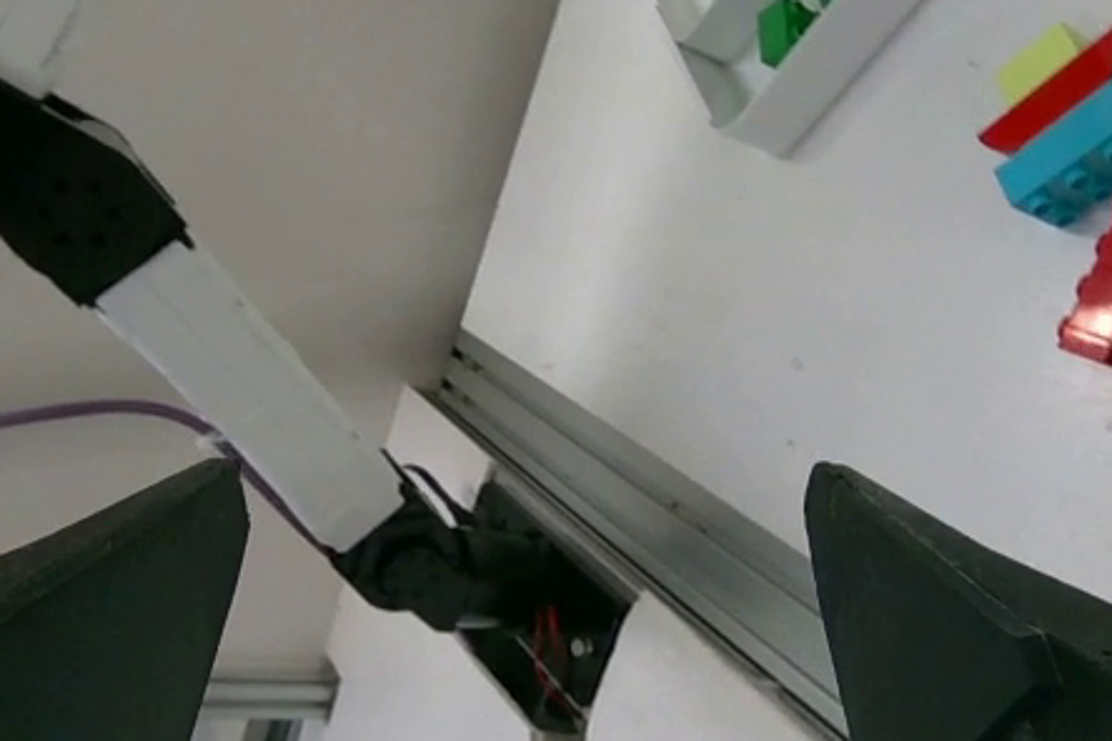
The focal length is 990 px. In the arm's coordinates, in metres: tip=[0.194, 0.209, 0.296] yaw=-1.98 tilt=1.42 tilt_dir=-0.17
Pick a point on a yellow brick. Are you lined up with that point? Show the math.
Yellow brick: at (1058, 46)
Going straight down, the gripper lands: right of the picture
Error right in the picture ~ -0.021 m
Error up in the picture ~ 0.217 m
Picture right, in the arm's axes = (cos(yaw), sin(yaw)) = (cos(-1.98), sin(-1.98)) = (-0.398, -0.917)
Picture up, in the arm's axes = (-sin(yaw), cos(yaw)) = (0.917, -0.398)
Move = error right * picture right + error up * picture up = -0.021 * (-0.398, -0.917) + 0.217 * (0.917, -0.398) = (0.207, -0.067) m
Goal = tip + move = (0.194, 0.209) + (0.207, -0.067) = (0.401, 0.142) m
Distance to move = sqrt(0.207**2 + (-0.067)**2) = 0.218 m
Lined up (within 0.02 m)? 0.218 >= 0.02, so no
